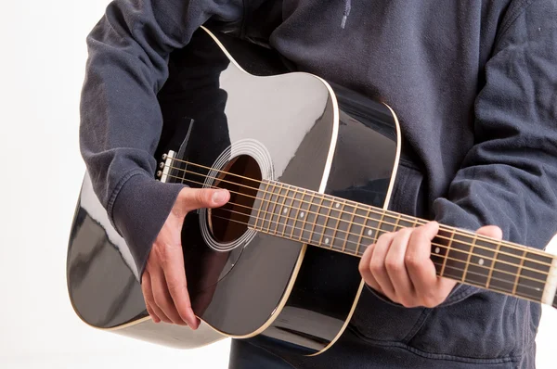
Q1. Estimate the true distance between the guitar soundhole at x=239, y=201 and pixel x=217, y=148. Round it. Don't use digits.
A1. nine centimetres

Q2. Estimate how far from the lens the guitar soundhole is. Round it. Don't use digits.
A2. one hundred twenty-two centimetres

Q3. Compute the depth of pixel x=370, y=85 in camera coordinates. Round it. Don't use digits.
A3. one hundred twenty-one centimetres

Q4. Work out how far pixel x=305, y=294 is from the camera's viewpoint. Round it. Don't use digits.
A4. one hundred fourteen centimetres

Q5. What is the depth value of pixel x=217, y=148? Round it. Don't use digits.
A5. one hundred twenty-nine centimetres

